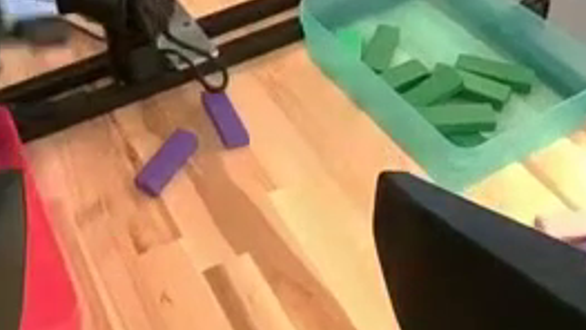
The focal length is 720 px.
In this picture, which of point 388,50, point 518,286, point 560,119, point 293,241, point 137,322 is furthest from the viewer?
point 388,50

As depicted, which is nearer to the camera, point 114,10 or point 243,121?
point 114,10

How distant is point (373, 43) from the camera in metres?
0.813

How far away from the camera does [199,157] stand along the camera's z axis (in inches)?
28.23

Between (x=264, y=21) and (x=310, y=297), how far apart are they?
14.08 inches

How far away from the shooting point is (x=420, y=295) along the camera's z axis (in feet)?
0.331

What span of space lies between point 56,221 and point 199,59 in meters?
0.235

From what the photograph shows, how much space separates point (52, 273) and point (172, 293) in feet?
0.351

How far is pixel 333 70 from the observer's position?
0.772m

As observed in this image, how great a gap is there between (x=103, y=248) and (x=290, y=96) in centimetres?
25.7

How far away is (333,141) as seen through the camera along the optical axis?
2.407 ft

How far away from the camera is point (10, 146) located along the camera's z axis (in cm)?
66.4

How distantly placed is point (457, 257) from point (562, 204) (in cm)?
63.6

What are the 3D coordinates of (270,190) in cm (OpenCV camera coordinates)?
(-2.3, 2.3, 69.1)

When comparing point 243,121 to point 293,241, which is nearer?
point 293,241

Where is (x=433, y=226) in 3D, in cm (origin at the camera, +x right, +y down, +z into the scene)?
(1.7, 0.7, 9.6)

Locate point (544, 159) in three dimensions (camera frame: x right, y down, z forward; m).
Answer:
(0.226, -0.008, 0.722)

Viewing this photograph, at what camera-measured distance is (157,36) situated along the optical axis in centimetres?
73.5

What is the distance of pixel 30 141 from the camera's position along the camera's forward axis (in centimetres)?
72.3

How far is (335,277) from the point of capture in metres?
0.634

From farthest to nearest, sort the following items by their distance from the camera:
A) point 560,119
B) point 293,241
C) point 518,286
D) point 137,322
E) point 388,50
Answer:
point 388,50 > point 560,119 > point 293,241 > point 137,322 > point 518,286

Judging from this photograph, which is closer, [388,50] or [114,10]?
[114,10]

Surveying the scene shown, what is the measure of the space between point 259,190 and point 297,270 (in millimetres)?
90
